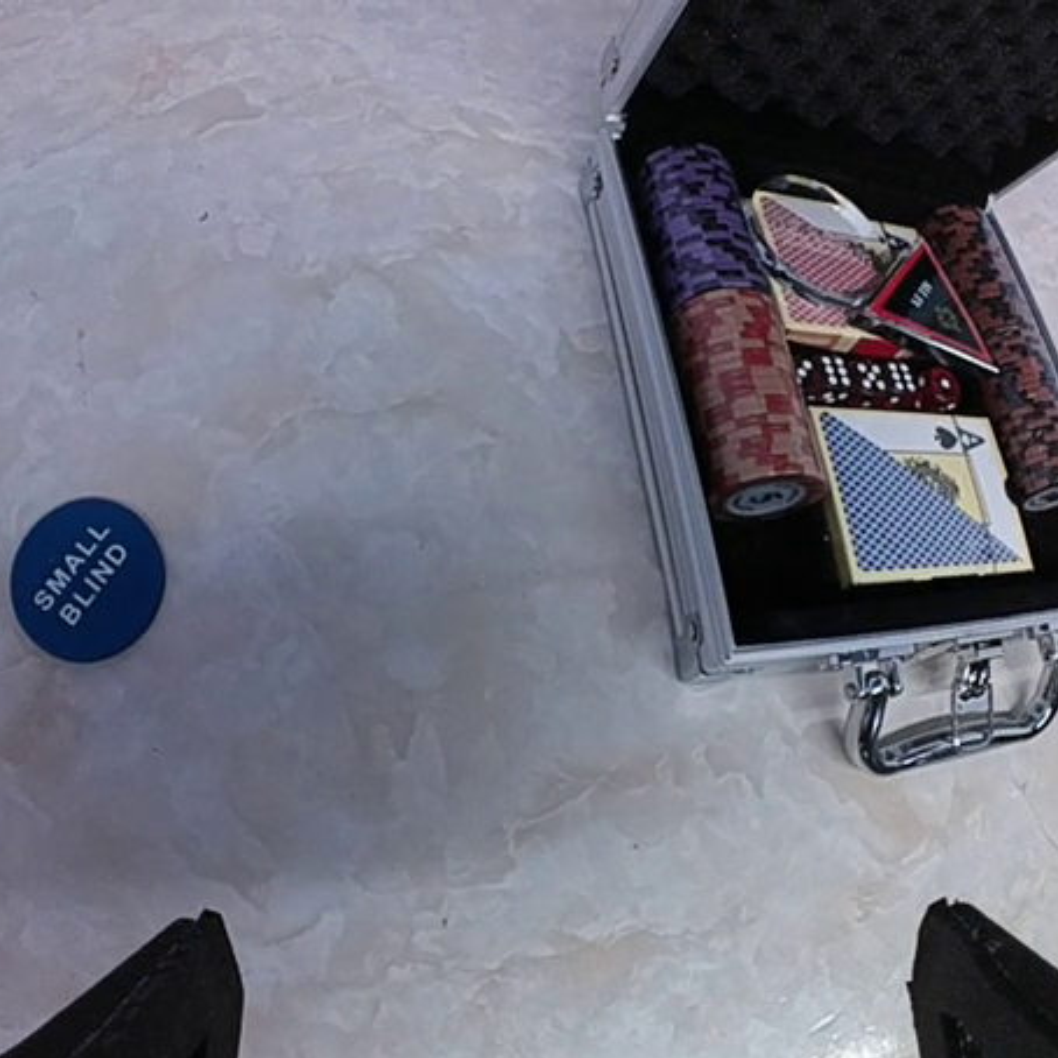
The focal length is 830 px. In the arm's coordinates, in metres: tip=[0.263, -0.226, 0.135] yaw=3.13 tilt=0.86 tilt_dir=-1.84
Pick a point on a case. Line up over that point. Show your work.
Case: pixel (919, 106)
Where the gripper would land: (438, 912)
Offset right in the picture: about 0.175 m
Offset up in the picture: about 0.293 m
Picture right, in the arm's axes = (cos(yaw), sin(yaw)) = (cos(3.13), sin(3.13)) = (-1.000, 0.012)
Picture up, in the arm's axes = (-sin(yaw), cos(yaw)) = (-0.012, -1.000)
Move = offset right * picture right + offset up * picture up = 0.175 * (-1.000, 0.012) + 0.293 * (-0.012, -1.000) = (-0.179, -0.291) m
Target = tip + move = (0.263, -0.226) + (-0.179, -0.291) = (0.084, -0.517) m
Distance to move = sqrt((-0.179)^2 + (-0.291)^2) = 0.342 m
Lined up before the move (within 0.02 m)? 0.342 >= 0.02, so no
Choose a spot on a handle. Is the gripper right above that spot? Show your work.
Handle: pixel (970, 728)
Where the gripper would land: (438, 912)
Offset right in the picture: about 0.178 m
Offset up in the picture: about 0.049 m
Picture right, in the arm's axes = (cos(yaw), sin(yaw)) = (cos(3.13), sin(3.13)) = (-1.000, 0.012)
Picture up, in the arm's axes = (-sin(yaw), cos(yaw)) = (-0.012, -1.000)
Move = offset right * picture right + offset up * picture up = 0.178 * (-1.000, 0.012) + 0.049 * (-0.012, -1.000) = (-0.179, -0.047) m
Target = tip + move = (0.263, -0.226) + (-0.179, -0.047) = (0.084, -0.273) m
Distance to move = sqrt((-0.179)^2 + (-0.047)^2) = 0.185 m
Lined up (within 0.02 m)? 0.185 >= 0.02, so no
